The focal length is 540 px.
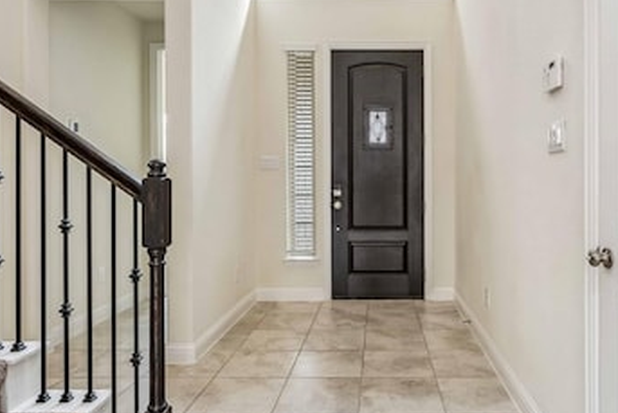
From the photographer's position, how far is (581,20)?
5.43 ft

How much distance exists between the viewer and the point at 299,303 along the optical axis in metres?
4.85

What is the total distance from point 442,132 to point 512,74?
6.98 ft

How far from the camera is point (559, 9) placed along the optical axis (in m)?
1.87

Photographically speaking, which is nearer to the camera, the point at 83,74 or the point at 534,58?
the point at 534,58

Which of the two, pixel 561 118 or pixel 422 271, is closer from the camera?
pixel 561 118

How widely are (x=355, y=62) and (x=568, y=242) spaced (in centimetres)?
336

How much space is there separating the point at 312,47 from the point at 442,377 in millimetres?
3098

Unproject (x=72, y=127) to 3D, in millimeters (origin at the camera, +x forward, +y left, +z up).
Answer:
(3803, 1537, 533)

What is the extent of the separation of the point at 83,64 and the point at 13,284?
156 centimetres

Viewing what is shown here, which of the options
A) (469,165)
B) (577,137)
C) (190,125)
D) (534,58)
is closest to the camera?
(577,137)

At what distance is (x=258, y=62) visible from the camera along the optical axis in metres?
4.89

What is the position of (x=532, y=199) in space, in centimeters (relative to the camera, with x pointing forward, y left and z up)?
(226, -99, 3)

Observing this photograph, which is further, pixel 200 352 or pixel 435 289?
pixel 435 289

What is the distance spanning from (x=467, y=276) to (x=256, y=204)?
6.47 ft

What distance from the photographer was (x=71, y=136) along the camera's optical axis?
6.29 feet

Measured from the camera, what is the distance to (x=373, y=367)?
318 cm

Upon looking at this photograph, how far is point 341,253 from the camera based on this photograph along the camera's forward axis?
194 inches

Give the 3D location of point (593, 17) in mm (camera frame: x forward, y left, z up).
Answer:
(1526, -869, 578)

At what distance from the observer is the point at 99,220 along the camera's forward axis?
14.0ft

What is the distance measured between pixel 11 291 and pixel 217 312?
3.93 feet

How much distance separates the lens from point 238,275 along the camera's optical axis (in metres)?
4.41

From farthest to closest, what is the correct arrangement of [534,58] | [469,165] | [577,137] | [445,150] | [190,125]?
[445,150] → [469,165] → [190,125] → [534,58] → [577,137]
